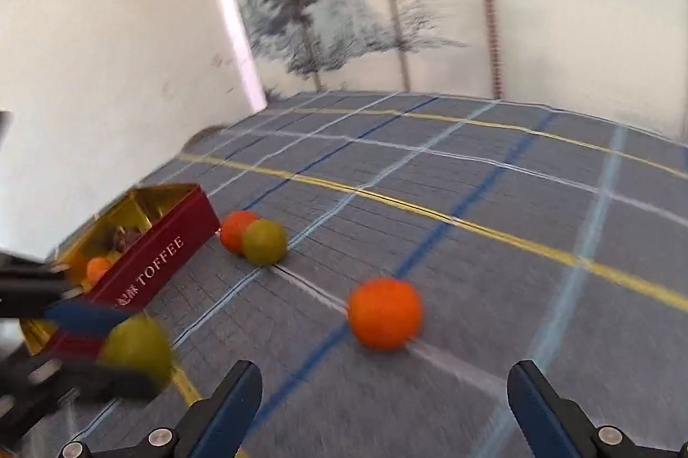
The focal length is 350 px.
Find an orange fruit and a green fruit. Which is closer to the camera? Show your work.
Orange fruit: at (100, 264), depth ≈ 27.7 cm
Green fruit: at (266, 241), depth ≈ 24.8 cm
Compare the depths: 24.8 < 27.7
Closer: green fruit
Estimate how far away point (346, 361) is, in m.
0.186
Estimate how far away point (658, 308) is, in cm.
16.6
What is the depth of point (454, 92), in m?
0.948
